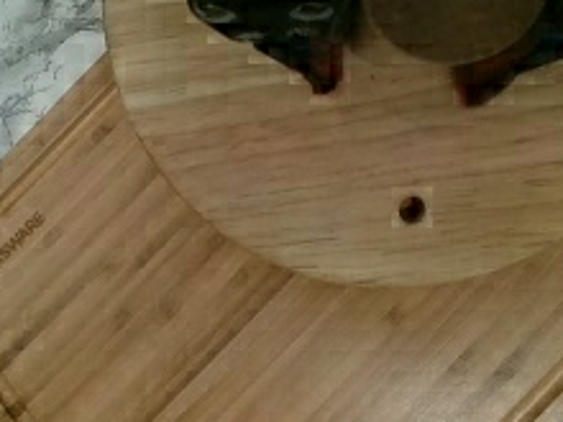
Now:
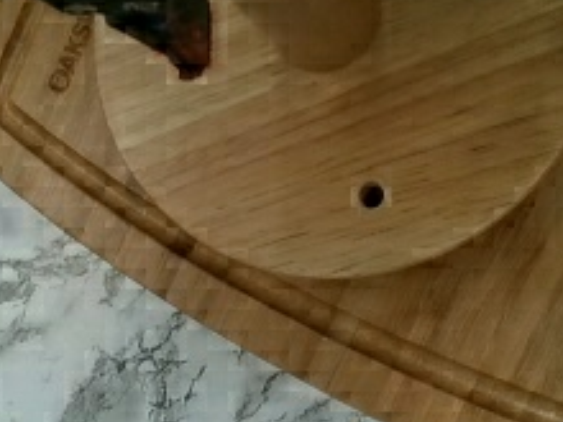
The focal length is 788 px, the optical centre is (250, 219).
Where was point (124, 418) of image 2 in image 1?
out of view
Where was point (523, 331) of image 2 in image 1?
out of view
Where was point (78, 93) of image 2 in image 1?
out of view
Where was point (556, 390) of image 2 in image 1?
out of view
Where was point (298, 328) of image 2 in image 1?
out of view
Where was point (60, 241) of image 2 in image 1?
out of view
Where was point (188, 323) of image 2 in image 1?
out of view
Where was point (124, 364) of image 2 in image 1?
out of view
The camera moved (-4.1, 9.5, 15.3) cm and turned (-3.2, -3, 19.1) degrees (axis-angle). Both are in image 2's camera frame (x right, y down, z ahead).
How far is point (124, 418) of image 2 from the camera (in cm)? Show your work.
Match in image 1: out of view, so can't triangulate
Estimated depth ≈ 27.5 cm
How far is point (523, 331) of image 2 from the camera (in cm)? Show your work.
Match in image 1: out of view, so can't triangulate
Estimated depth ≈ 22.1 cm
